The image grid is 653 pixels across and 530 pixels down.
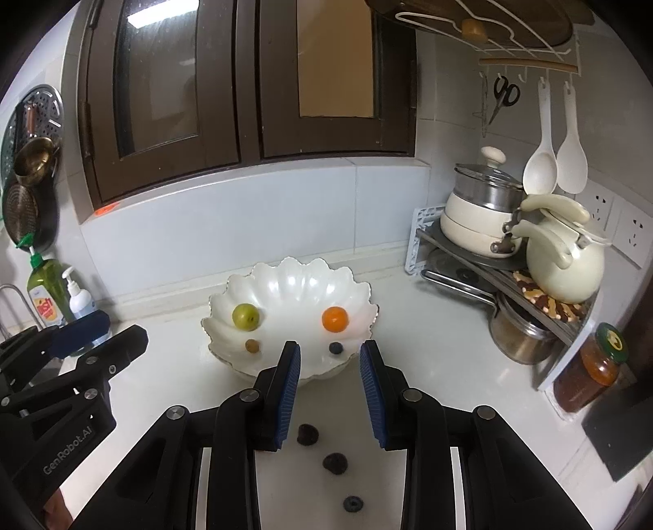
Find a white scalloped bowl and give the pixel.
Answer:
[293, 285]

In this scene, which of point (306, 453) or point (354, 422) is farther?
point (354, 422)

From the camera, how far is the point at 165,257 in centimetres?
42.6

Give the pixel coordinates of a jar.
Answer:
[600, 359]

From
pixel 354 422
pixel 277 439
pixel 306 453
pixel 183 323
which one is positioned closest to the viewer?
pixel 277 439

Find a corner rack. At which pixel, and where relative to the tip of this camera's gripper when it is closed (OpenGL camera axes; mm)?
(490, 269), offset (269, 54, -234)

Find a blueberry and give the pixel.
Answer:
(353, 504)

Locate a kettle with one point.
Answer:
[565,257]

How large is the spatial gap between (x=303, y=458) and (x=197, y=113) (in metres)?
0.60

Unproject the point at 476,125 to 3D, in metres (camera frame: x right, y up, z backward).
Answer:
(0.359, 0.379, -0.455)

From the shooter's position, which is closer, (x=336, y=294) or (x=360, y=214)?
(x=336, y=294)

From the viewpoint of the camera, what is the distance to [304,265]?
502 millimetres

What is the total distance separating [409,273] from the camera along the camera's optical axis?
57.9 cm

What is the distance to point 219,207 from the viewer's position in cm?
41.5

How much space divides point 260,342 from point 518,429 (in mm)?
447

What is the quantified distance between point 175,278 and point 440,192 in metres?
0.63

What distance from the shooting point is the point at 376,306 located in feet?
1.25

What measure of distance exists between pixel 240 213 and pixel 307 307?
8.61 inches

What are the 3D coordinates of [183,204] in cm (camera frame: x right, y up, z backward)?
(-26.6, 13.8, -38.6)

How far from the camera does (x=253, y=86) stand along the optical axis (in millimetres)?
357

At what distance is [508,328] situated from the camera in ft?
1.14

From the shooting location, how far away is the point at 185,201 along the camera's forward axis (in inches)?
15.17
